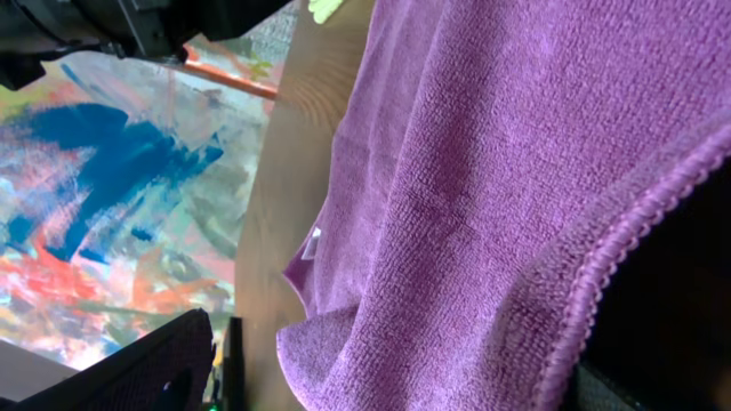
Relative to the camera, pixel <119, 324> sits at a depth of 125.1 centimetres.
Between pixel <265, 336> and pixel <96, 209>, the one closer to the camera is pixel <265, 336>.
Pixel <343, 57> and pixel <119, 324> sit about 131.2 centimetres from each other.
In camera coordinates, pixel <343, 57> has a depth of 38.6 centimetres.
